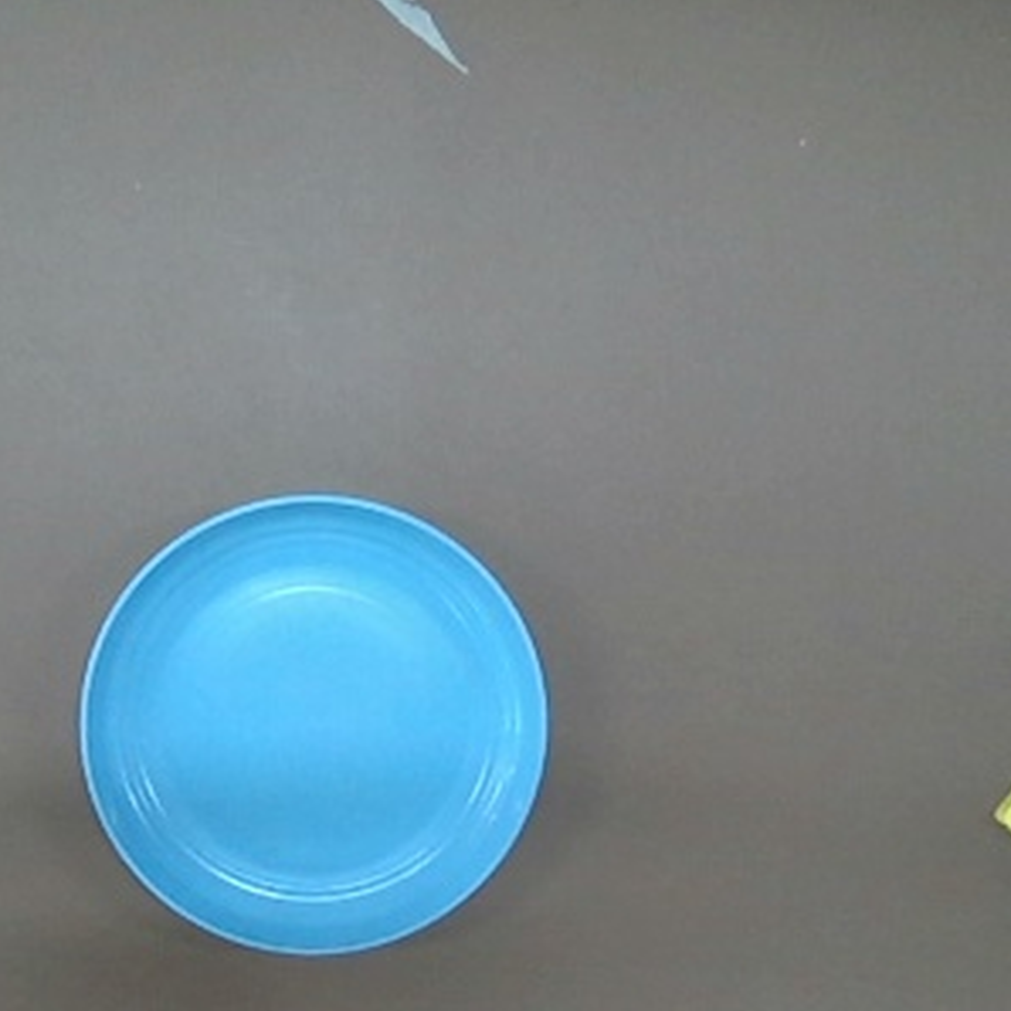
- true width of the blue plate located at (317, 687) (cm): 19.7
